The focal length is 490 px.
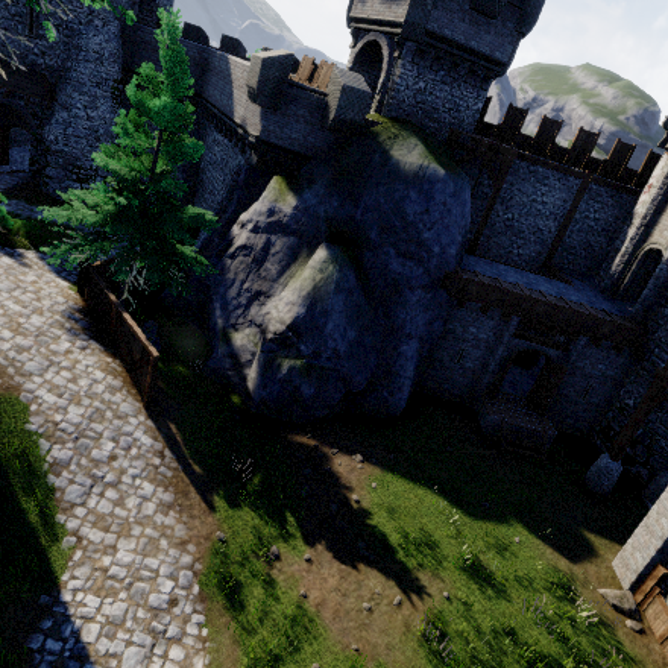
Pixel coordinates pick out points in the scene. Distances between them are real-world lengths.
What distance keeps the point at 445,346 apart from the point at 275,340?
25.0ft

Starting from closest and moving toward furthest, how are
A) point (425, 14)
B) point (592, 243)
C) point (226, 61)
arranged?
point (425, 14) < point (226, 61) < point (592, 243)

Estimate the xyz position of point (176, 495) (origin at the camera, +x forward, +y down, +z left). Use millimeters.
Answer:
(13721, 4250, 4189)

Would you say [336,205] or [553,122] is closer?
[336,205]

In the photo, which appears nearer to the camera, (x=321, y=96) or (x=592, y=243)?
(x=321, y=96)

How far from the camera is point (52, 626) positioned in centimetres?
1076

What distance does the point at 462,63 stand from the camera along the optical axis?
19.4 m

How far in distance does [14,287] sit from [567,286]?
22.8 m

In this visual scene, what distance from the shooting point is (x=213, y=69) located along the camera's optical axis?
25.4m

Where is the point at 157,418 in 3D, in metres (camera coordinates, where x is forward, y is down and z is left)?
(15.20, 2.45, 5.31)

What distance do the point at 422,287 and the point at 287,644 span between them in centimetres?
1248

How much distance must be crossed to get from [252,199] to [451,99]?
991 centimetres

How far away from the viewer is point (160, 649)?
11038mm

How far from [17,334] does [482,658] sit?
15447mm

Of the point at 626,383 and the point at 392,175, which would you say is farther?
the point at 626,383

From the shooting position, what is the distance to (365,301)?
18.5 meters

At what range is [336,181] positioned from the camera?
18.8 meters

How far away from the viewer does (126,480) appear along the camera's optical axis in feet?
43.8

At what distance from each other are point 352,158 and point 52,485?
14.5 metres

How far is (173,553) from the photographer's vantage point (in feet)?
41.0

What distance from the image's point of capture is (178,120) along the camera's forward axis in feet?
52.8

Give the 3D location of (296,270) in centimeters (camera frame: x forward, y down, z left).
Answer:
(1841, -248, 139)

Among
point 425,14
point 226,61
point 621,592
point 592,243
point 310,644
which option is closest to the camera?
point 310,644
